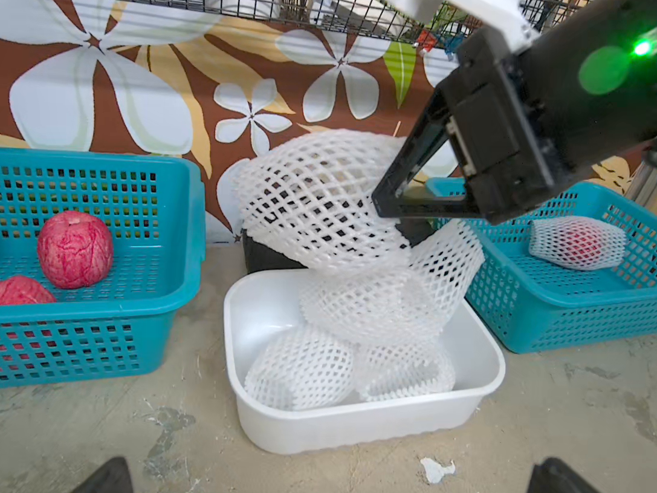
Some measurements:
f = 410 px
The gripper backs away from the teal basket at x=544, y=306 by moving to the left.
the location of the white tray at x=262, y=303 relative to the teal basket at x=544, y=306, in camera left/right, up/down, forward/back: 284 mm left, 2 mm up and 5 mm forward
